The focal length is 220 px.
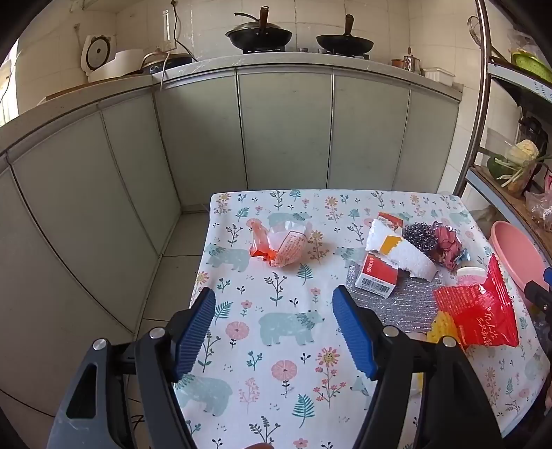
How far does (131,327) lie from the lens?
53.8 centimetres

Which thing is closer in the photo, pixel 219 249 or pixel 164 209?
pixel 219 249

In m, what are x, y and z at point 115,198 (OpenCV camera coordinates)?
(-0.502, -0.089, 0.535)

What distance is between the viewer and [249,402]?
5.31 inches

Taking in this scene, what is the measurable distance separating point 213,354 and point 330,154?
0.952 m

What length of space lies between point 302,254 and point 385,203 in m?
0.190

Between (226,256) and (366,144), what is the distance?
3.014 ft

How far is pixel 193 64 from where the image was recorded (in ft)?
2.096

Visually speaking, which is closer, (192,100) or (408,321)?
(408,321)

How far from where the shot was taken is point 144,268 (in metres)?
0.692

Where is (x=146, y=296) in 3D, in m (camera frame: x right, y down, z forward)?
(-0.499, 0.271, 0.687)

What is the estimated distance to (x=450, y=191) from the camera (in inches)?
37.58

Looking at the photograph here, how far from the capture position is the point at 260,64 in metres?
0.679

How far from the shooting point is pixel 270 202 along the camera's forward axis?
346 mm

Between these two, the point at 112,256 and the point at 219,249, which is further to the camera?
the point at 112,256

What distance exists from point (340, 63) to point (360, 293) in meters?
0.876

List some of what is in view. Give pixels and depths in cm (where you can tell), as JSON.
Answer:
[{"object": "shiny red snack bag", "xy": [483, 312]}, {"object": "steel scouring ball", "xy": [419, 235], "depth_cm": 22.0}, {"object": "crumpled dark red paper wad", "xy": [448, 246], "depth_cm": 22.0}, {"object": "silver bubble sheet", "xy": [410, 302], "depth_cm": 18.7}]

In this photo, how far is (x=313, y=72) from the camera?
27.73 inches
